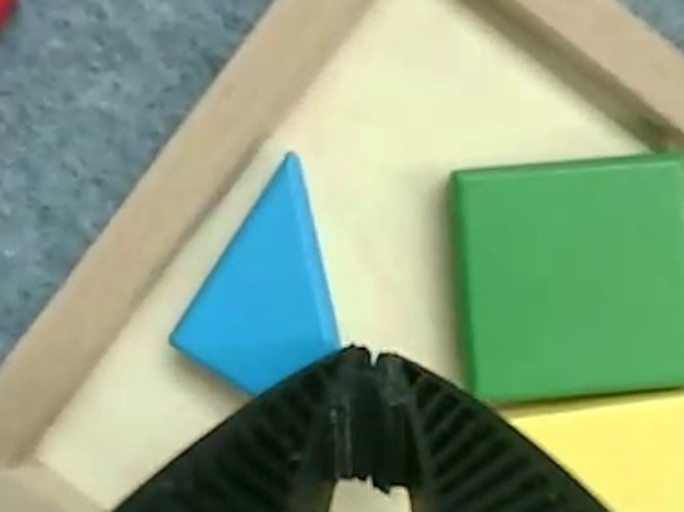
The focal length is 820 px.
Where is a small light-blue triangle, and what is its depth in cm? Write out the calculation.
Position in the image: (258, 320)
Opposite edges: (228, 247), (336, 316)
Span in the image = √((336 − 228)² + (316 − 247)²) = 128 px
Actual span ≈ 2.0 cm
Distance from the camera = focal length × actual span / span in the image = 820 × 2.0 / 128 = 12.8 cm
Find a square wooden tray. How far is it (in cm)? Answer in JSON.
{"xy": [432, 42], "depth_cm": 13.0}
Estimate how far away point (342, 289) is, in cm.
13.1
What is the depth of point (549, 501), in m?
0.092
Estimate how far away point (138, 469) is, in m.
0.131
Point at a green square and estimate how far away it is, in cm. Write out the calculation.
Position in the image: (571, 251)
Opposite edges: (566, 163), (585, 394)
Span in the image = √((585 − 566)² + (394 − 163)²) = 232 px
Actual span ≈ 3.5 cm
Distance from the camera = focal length × actual span / span in the image = 820 × 3.5 / 232 = 12.4 cm
